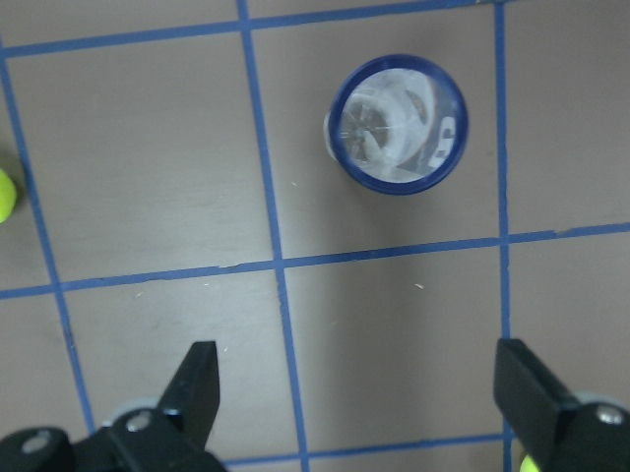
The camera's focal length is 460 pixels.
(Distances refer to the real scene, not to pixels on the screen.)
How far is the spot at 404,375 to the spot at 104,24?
About 46.7 centimetres
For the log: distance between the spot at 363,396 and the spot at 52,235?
About 37.4 centimetres
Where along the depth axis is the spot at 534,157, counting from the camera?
About 46.3 centimetres
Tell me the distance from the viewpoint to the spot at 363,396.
About 51.7 centimetres
